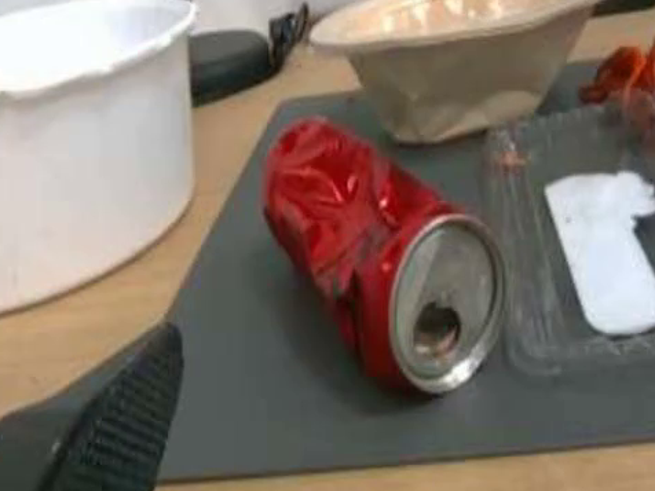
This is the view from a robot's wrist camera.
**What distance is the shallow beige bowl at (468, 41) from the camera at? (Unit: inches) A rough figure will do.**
Around 16 inches.

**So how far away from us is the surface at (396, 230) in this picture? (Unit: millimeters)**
It's roughly 257 millimeters from the lens.

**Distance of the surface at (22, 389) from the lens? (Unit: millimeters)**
Roughly 326 millimeters from the viewpoint.

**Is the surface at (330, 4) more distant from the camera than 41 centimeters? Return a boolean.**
true

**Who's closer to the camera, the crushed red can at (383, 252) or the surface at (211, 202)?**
The crushed red can at (383, 252) is closer to the camera.

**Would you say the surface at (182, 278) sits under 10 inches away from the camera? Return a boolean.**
false

